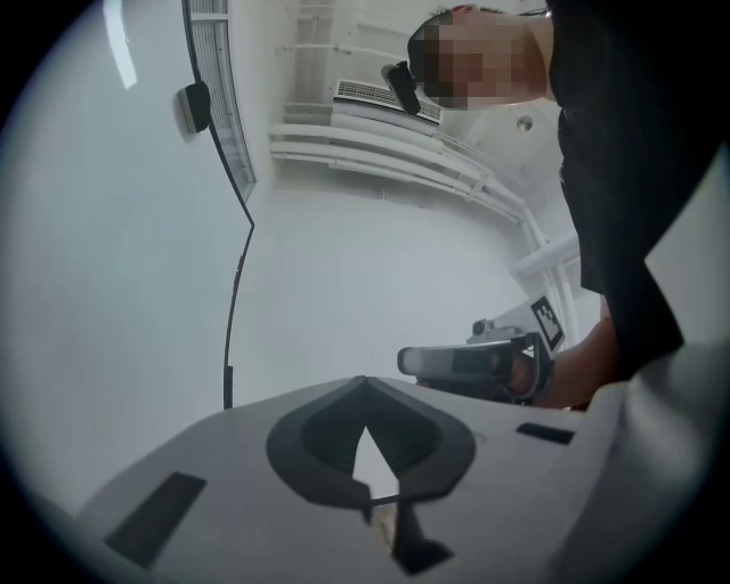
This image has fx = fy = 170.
distance camera pixel (382, 309)
Options: 4 ft | 9 ft | 3 ft | 6 ft
-> 4 ft
What's the camera depth reading for pixel (436, 267)?
Options: 5 ft | 3 ft
-> 5 ft
Distance of pixel (338, 282) from the lens? Roughly is fine.
-> 4 ft
Guess how far pixel (373, 152) is from the lens.
Options: 2 ft | 8 ft | 4 ft | 1 ft
-> 4 ft
I want to know how far pixel (354, 333) is from pixel (436, 267).
Options: 13 ft | 3 ft | 6 ft | 28 ft
-> 3 ft
Is pixel (374, 329) more in the foreground than pixel (465, 283)?
Options: Yes | No
-> Yes
